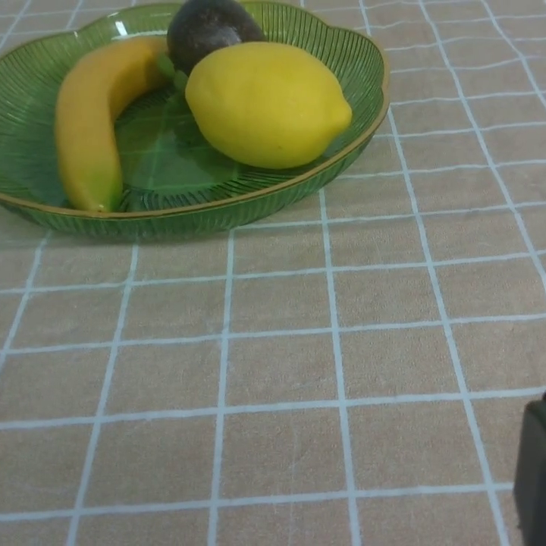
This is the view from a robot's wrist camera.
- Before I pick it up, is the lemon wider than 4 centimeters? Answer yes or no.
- Yes
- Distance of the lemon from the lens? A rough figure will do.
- 35 centimeters
